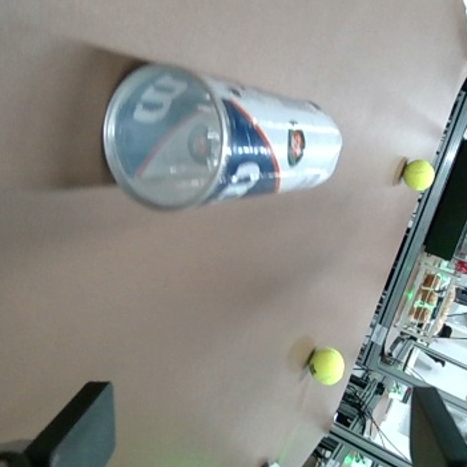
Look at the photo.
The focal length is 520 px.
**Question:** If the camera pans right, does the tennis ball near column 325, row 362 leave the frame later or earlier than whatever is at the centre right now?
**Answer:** later

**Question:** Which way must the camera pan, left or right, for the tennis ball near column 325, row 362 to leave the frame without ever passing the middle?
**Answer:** left

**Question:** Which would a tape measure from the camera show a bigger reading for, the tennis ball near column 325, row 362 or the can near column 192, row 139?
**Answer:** the tennis ball

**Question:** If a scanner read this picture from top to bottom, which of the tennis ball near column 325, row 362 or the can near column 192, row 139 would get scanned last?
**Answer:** the tennis ball

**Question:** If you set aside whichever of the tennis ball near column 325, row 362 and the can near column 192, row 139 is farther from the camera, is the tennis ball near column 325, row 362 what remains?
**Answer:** no

